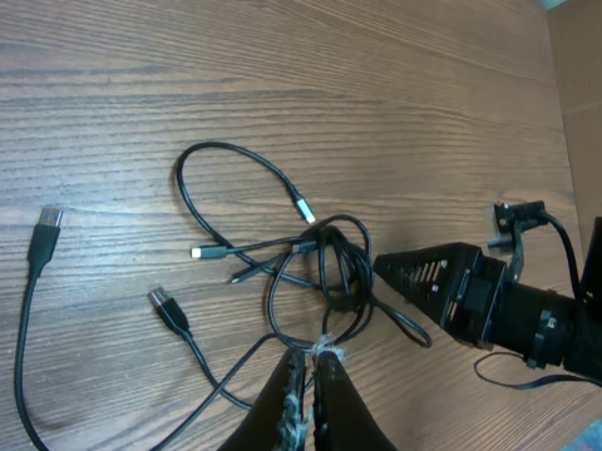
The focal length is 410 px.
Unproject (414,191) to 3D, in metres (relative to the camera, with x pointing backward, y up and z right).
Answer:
(-0.517, 0.044, 0.145)

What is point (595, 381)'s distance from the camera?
293mm

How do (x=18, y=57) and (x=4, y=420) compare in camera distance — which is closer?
(x=4, y=420)

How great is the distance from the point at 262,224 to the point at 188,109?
12.4cm

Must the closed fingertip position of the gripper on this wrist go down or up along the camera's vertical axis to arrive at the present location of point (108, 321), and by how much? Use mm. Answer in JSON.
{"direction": "down", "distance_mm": 39}

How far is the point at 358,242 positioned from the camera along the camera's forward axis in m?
0.456

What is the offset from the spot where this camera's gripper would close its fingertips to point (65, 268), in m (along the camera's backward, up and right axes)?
(-0.207, 0.002, -0.174)

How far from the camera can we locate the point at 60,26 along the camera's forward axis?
1.042ft

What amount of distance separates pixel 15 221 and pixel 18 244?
0.017 meters

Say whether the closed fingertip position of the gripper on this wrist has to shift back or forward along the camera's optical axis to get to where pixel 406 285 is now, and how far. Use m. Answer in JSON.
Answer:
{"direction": "forward", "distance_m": 0.245}

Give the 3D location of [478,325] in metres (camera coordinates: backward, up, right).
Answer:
(-0.306, -0.076, 0.136)

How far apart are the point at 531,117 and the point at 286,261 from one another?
57.1 cm

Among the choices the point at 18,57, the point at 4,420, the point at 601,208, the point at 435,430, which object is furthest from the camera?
the point at 601,208

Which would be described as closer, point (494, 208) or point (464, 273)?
point (464, 273)

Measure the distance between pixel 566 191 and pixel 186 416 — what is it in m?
0.763

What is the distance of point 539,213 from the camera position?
13.55 inches

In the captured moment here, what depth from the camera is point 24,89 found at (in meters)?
0.300

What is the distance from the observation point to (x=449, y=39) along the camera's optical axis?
1.956ft

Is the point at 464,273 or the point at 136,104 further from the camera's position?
the point at 136,104

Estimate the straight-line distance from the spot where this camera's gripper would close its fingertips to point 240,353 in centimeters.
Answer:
29.0

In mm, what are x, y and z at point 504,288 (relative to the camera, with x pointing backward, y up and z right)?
(-328, -52, 168)

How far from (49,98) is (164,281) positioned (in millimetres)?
163

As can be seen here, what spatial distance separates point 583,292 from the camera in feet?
0.997

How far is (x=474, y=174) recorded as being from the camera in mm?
594

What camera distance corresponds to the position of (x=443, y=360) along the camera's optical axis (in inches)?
20.18

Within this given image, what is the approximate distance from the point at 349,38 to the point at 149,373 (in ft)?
1.361

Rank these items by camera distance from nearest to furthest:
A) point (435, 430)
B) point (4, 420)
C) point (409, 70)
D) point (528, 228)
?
1. point (4, 420)
2. point (528, 228)
3. point (435, 430)
4. point (409, 70)
